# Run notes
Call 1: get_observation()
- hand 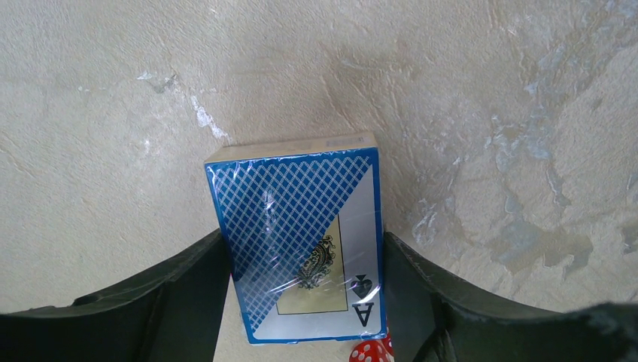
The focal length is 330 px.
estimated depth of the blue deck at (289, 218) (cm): 12.4
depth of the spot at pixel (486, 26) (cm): 11.9
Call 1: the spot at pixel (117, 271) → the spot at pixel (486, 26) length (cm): 20.1
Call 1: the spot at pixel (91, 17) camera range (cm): 12.3
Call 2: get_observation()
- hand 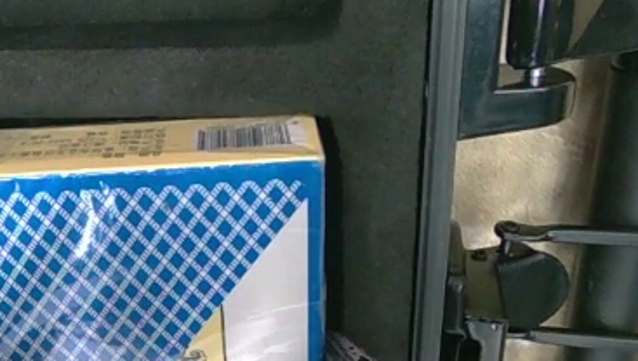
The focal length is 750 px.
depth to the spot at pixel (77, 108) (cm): 12.7
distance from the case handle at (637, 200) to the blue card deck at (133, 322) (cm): 10.1
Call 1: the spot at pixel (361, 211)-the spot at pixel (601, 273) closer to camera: spot at pixel (361, 211)
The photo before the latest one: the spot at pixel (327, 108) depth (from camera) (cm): 13.2
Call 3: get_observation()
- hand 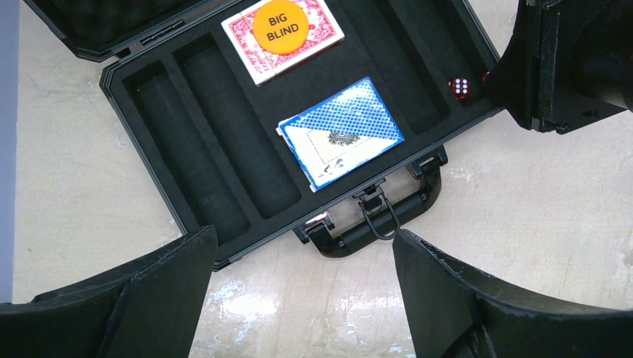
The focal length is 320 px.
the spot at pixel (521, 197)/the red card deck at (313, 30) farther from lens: spot at pixel (521, 197)
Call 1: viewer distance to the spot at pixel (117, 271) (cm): 16.6
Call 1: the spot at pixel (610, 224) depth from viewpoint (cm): 14.7
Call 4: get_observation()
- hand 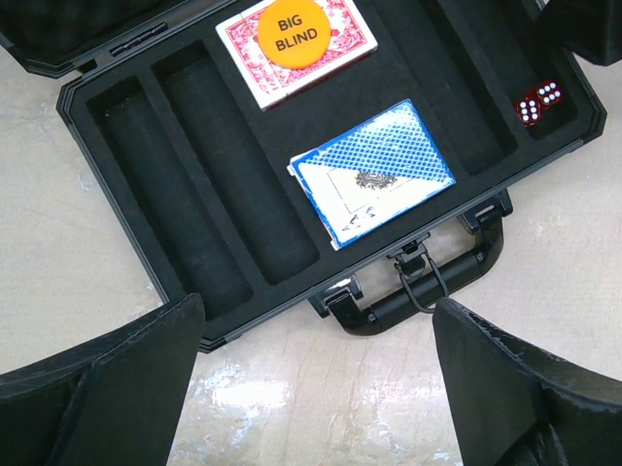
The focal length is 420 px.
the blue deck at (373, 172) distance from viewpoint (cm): 27.6
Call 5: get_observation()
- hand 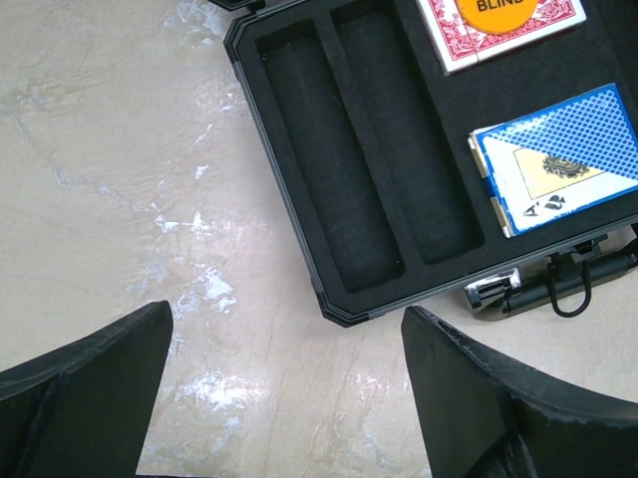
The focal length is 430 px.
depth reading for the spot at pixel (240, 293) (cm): 32.9
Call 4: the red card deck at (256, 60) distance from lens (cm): 28.5
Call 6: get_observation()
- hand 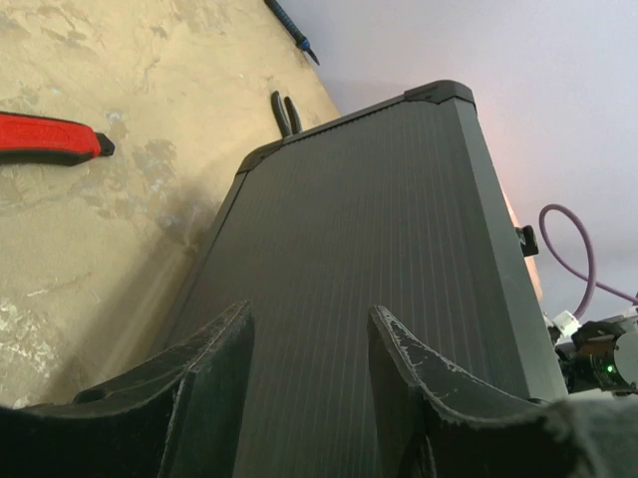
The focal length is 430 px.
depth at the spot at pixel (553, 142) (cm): 83.1
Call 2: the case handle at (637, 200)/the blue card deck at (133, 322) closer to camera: blue card deck
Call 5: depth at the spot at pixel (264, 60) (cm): 27.8
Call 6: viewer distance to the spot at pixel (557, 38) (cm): 75.3
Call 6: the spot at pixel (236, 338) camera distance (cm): 11.9
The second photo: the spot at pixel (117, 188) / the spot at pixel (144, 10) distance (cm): 4.8
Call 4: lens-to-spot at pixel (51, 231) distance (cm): 35.1
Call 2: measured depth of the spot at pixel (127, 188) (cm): 10.7
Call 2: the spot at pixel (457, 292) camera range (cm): 13.8
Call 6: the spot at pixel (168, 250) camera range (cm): 37.6
